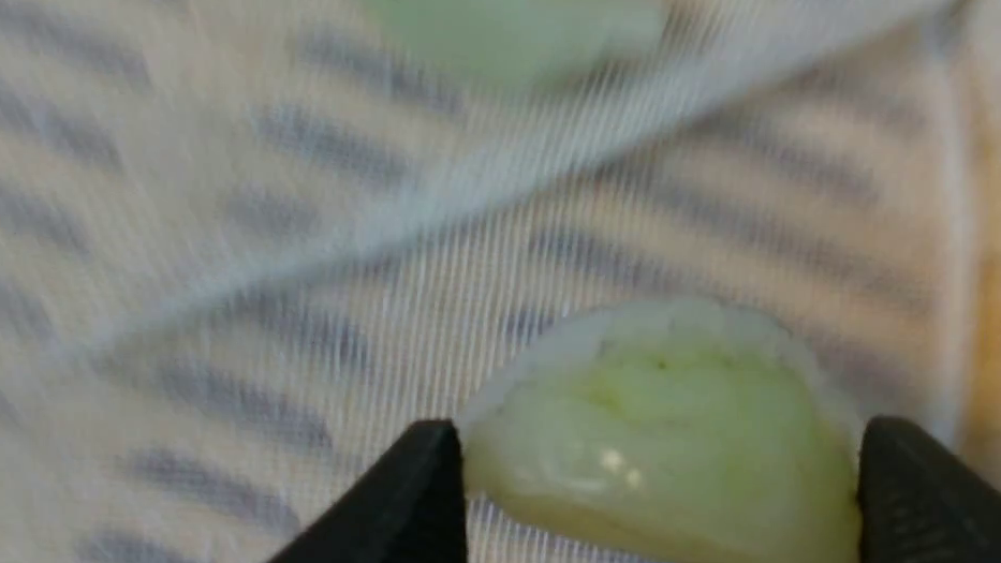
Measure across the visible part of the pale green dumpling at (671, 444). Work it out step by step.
True size ~ 3.4 cm
Edges: (640, 555), (712, 301)
Size in pixels = sqrt((712 - 640)**2 + (555 - 301)**2) = 264 px
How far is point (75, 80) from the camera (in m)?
0.17
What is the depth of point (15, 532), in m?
0.16
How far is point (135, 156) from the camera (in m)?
0.17
